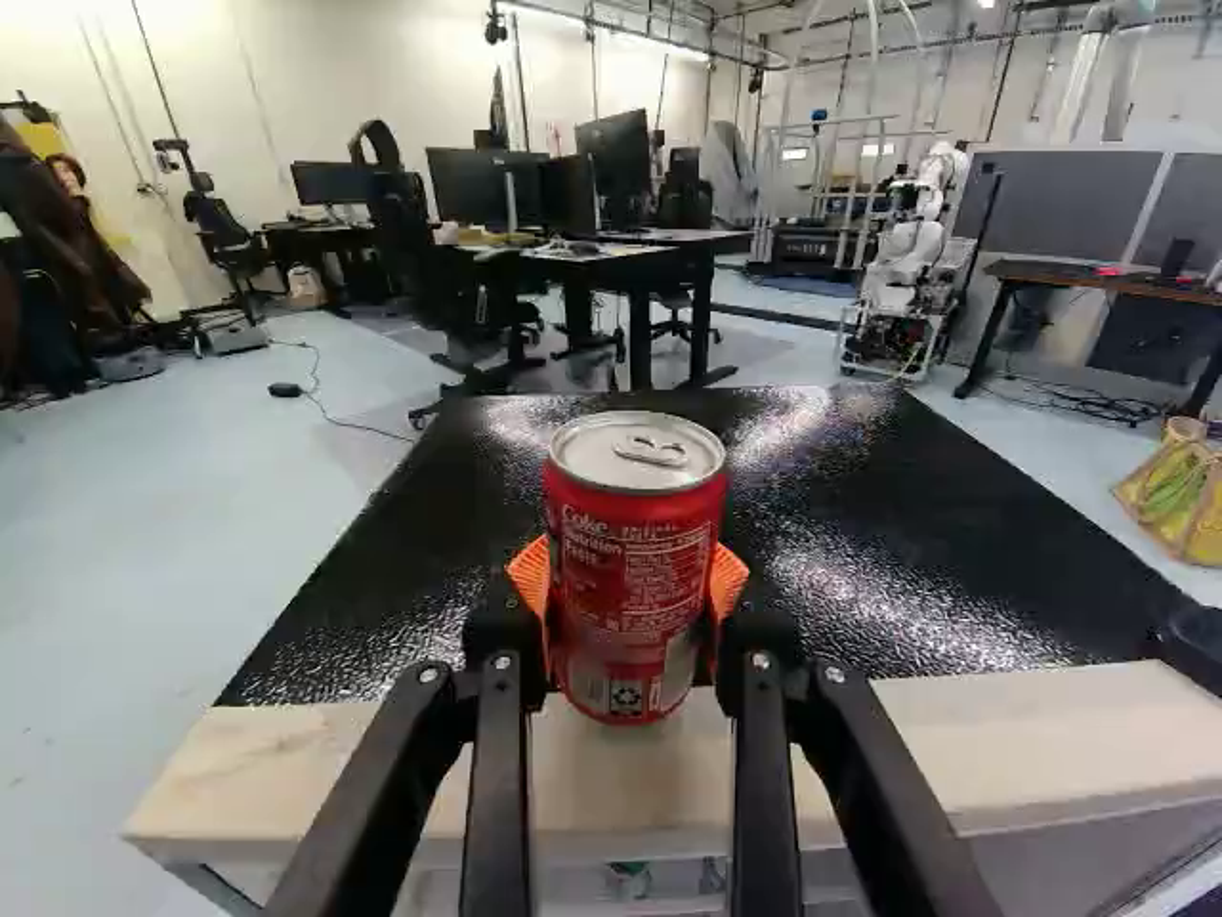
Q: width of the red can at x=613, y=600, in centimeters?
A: 4.9 cm
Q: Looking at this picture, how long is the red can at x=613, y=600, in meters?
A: 0.110 m
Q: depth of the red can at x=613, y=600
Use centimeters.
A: 13.4 cm
